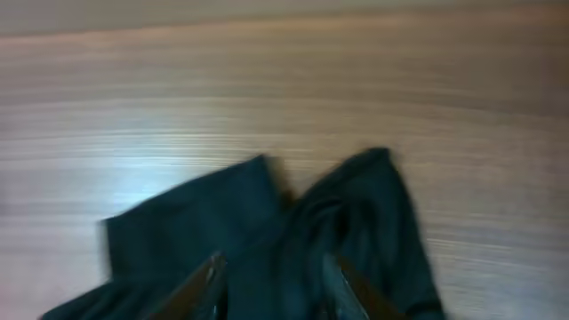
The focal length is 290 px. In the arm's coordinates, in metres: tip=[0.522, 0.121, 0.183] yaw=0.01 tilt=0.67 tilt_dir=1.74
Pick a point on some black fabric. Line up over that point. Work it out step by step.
Black fabric: at (220, 213)
Where the gripper would land: (306, 240)
Gap right in the picture ≈ -0.087 m
Gap up in the picture ≈ 0.025 m
Picture right, in the arm's axes = (cos(yaw), sin(yaw)) = (cos(0.01), sin(0.01)) = (1.000, 0.010)
Picture up, in the arm's axes = (-sin(yaw), cos(yaw)) = (-0.010, 1.000)
Move = gap right * picture right + gap up * picture up = -0.087 * (1.000, 0.010) + 0.025 * (-0.010, 1.000) = (-0.087, 0.024) m
Target = tip + move = (0.522, 0.121) + (-0.087, 0.024) = (0.435, 0.145) m
Length of the move = sqrt((-0.087)^2 + 0.024^2) = 0.090 m
Lined up before the move (within 0.02 m)? 0.090 >= 0.02, so no
